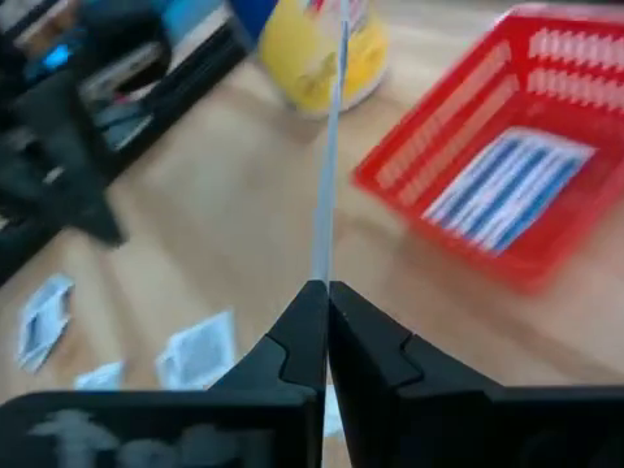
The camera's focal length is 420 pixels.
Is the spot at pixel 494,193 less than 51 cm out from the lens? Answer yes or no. yes
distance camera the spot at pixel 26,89 around 19.6 cm
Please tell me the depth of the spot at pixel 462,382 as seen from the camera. around 6.2 cm
